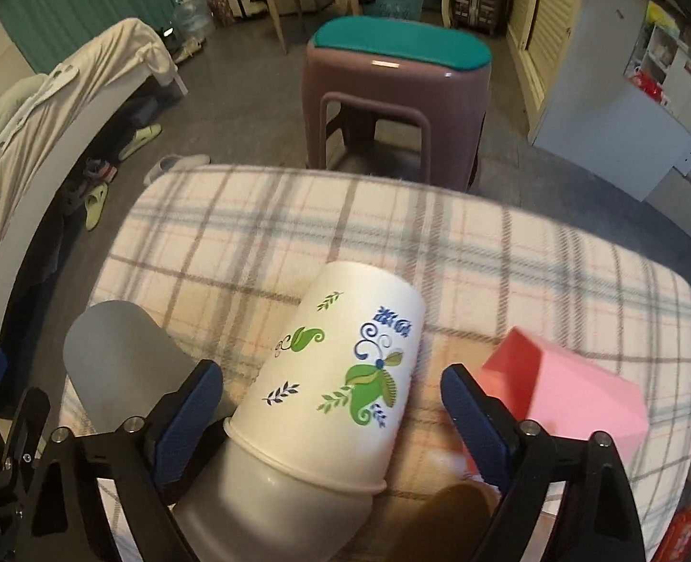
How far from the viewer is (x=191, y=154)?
0.967 m

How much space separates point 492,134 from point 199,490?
1170mm

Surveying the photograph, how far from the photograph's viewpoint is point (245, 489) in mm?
76

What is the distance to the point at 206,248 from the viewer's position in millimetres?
190

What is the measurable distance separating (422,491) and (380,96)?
47.8 centimetres

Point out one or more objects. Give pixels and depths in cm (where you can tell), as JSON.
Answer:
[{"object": "pink box", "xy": [568, 387], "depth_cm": 8.2}, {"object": "brown cup", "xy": [434, 531]}, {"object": "plain white cup", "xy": [280, 512], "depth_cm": 7.3}, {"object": "floral cup", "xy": [347, 363], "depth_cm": 9.7}]

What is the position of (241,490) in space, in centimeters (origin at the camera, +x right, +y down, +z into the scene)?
(-3.4, 7.0, 7.6)

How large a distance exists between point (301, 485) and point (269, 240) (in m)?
0.147

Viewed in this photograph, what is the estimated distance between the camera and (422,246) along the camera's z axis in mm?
174

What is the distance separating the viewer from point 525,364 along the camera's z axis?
0.100m

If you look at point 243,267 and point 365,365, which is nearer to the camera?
point 365,365

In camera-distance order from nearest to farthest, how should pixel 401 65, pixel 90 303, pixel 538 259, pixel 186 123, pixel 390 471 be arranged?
pixel 390 471 → pixel 538 259 → pixel 90 303 → pixel 401 65 → pixel 186 123

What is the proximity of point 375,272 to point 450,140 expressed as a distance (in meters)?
0.419

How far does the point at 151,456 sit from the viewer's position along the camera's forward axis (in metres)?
0.054

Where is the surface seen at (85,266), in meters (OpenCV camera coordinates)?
(-1.028, -0.061, 0.836)

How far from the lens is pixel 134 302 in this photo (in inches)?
7.18

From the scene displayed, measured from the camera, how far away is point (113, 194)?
957mm

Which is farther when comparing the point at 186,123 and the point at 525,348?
the point at 186,123
